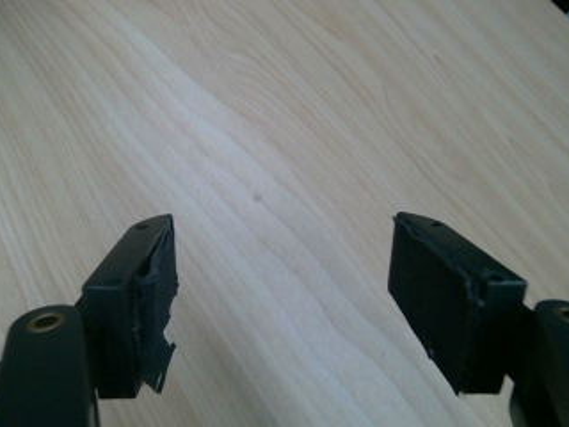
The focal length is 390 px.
the surface at (45, 255) camera depth - 0.146 m.
the surface at (205, 362) camera depth - 0.151 m.
the surface at (31, 280) camera depth - 0.141 m.
the surface at (360, 273) camera depth - 0.191 m.
